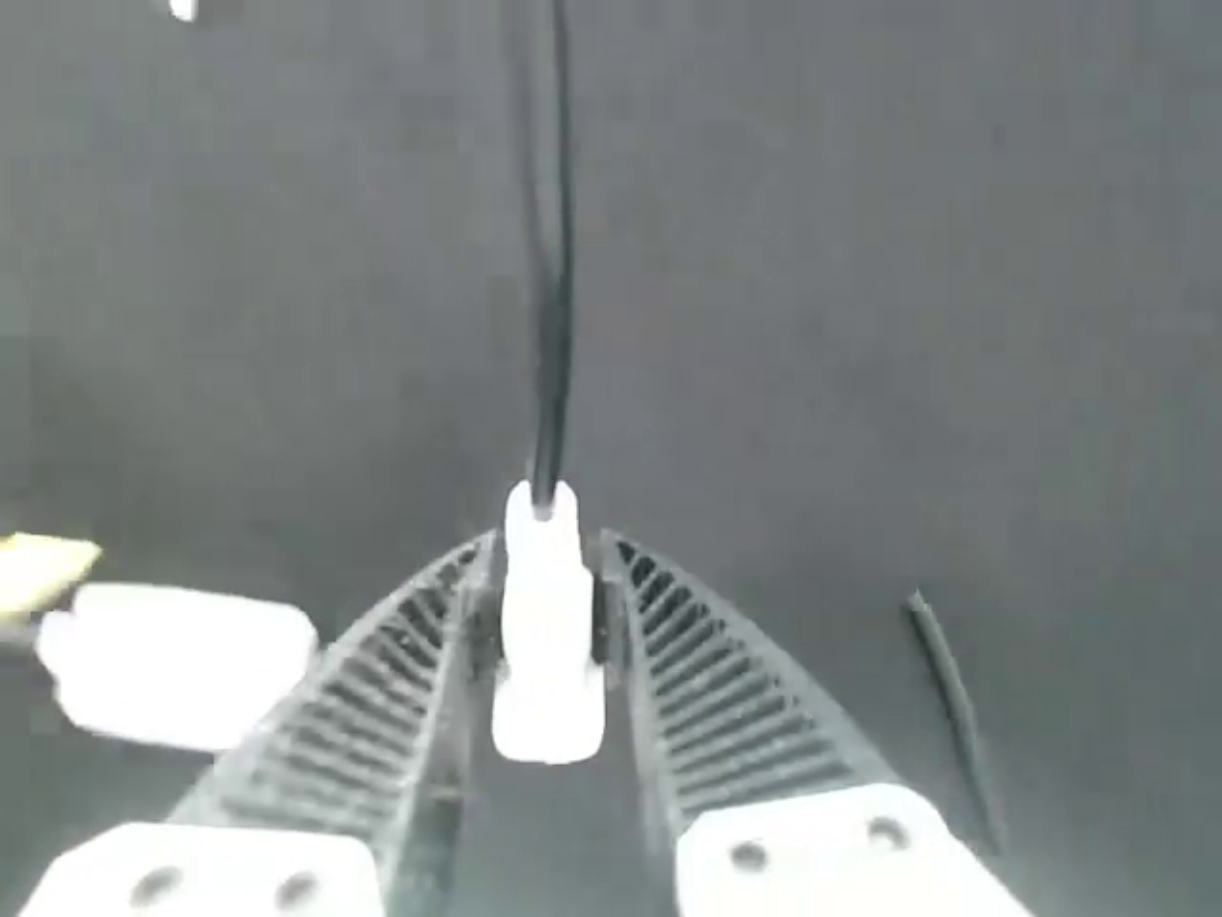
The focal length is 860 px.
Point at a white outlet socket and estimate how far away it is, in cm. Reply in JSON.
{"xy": [174, 661], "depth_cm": 19.7}
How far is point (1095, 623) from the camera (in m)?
0.223
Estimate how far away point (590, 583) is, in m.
0.125
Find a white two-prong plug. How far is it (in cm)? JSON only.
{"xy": [550, 652], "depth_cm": 12.4}
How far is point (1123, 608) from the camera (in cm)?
22.4
